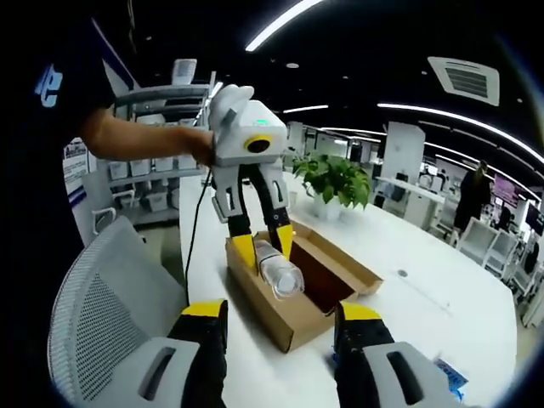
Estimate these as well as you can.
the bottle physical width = 0.029 m.
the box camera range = 0.280 m.
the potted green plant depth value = 0.708 m.
